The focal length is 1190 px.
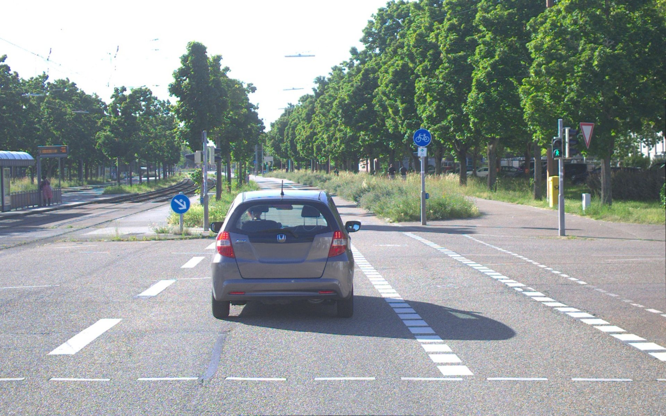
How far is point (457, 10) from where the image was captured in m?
65.6

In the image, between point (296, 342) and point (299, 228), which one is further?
point (299, 228)

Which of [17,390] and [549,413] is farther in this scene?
[17,390]

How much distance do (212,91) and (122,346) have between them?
32894 mm

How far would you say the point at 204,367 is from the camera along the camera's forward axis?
10418mm

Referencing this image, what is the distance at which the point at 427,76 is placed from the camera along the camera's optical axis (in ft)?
244

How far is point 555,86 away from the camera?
43.2 m

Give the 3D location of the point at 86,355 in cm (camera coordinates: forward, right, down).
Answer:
(1122, -231, 143)

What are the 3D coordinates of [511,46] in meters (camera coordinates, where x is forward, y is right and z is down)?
(55.08, 8.39, -7.24)

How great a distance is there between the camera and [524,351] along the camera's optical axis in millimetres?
11622

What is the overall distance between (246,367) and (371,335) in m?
2.41

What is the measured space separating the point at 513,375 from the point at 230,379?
2.39 m

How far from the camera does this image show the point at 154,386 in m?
9.50

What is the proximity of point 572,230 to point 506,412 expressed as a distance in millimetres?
25889

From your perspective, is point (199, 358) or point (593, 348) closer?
point (199, 358)

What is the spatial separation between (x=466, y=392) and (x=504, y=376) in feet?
3.09

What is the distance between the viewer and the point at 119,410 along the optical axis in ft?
27.8

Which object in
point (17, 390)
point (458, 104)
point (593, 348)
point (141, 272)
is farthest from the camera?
point (458, 104)

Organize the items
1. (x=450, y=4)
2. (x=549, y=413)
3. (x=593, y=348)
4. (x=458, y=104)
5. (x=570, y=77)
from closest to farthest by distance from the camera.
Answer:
(x=549, y=413), (x=593, y=348), (x=570, y=77), (x=458, y=104), (x=450, y=4)

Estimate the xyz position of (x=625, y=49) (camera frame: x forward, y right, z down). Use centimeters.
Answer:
(4093, 1015, -528)

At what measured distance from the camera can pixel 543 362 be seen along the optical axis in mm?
10838

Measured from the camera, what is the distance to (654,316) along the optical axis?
14.6m

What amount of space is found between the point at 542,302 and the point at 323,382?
7.27m
